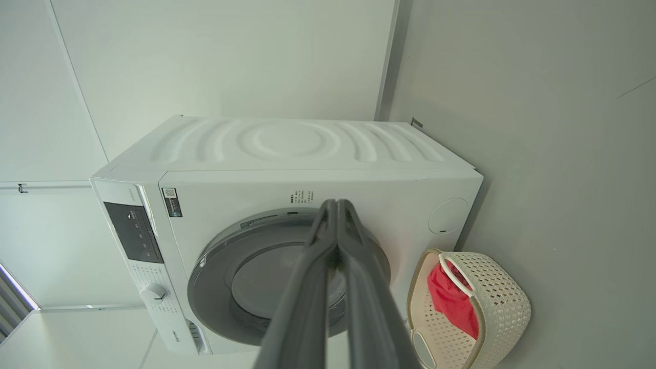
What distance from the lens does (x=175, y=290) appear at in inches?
21.98

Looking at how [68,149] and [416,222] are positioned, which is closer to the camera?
[416,222]

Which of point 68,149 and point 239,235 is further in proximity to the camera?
point 68,149

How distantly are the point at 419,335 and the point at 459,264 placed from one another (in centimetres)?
28.0

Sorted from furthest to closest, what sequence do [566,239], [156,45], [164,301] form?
[156,45] → [164,301] → [566,239]

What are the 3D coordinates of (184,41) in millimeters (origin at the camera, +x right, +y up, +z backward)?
(-452, 512, -783)

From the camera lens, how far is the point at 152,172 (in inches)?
17.60

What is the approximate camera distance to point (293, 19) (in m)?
0.787

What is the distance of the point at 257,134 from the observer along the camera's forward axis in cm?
63.5

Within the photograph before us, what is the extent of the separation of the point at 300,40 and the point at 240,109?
12.61 inches

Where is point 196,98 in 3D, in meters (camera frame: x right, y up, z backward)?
(-0.462, 0.369, -0.884)

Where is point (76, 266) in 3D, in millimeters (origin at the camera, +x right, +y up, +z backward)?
(-1227, -323, -1176)

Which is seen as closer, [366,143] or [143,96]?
[366,143]

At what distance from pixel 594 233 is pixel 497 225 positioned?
0.194 m

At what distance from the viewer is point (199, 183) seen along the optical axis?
1.432 feet

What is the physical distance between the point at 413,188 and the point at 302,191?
0.223 m

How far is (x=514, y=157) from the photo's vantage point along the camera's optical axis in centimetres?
50.6

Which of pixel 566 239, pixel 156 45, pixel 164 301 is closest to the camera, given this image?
pixel 566 239

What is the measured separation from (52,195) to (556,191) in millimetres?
1630

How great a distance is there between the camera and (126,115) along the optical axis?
87.7 cm

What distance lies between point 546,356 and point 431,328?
27.7cm

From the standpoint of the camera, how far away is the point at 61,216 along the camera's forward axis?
1.029 m

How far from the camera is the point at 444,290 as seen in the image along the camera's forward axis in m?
0.551
